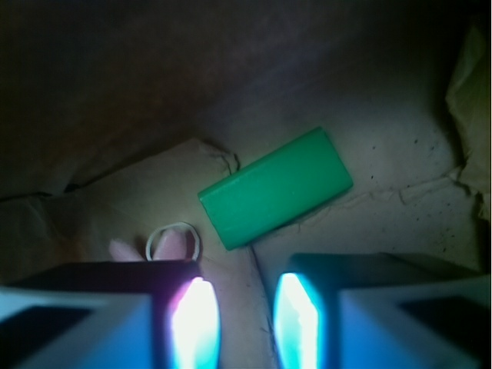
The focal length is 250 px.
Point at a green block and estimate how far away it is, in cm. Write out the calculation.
Pixel: (293, 180)
Edge pixels: (213, 223), (338, 155)
Size in the image = √((338 - 213)² + (223 - 155)²) = 142 px
Real size ≈ 6.0 cm
Depth = focal length × real size / size in the image = 250 × 6.0 / 142 = 10.6 cm
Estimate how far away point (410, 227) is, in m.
0.105
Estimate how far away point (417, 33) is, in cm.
10.5
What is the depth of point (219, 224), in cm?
11.2
